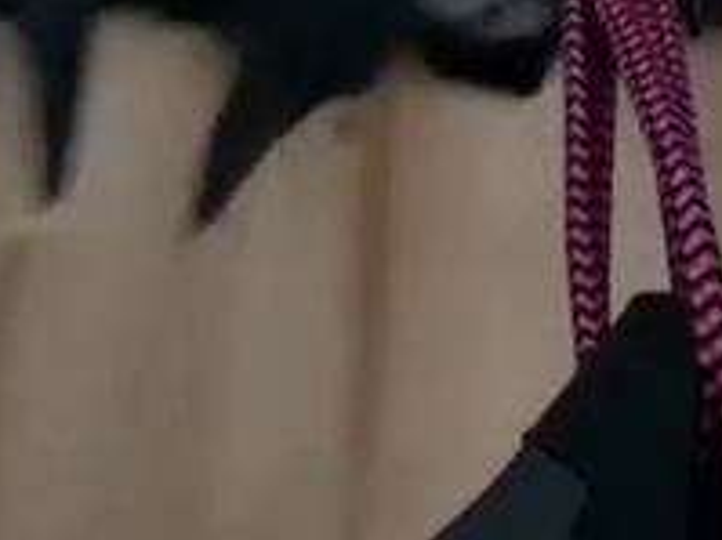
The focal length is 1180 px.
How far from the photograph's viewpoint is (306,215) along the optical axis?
490 millimetres

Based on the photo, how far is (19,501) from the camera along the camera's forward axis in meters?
0.438

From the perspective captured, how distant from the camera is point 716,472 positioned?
0.296ft

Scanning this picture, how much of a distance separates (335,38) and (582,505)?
0.647ft

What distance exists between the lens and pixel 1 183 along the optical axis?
50.7cm

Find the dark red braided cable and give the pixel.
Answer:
(618,45)

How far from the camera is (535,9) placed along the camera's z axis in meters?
0.304

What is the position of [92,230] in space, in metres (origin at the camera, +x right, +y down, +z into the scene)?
(-0.102, -0.017, 0.494)

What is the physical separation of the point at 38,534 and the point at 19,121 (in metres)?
0.177

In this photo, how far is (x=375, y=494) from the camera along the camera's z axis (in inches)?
16.86

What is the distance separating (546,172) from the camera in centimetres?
49.0

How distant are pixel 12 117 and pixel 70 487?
0.546ft

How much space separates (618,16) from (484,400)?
0.342 m

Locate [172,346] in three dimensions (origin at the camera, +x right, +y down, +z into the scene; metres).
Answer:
(-0.067, 0.027, 0.465)

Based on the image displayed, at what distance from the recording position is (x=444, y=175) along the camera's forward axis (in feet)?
1.619
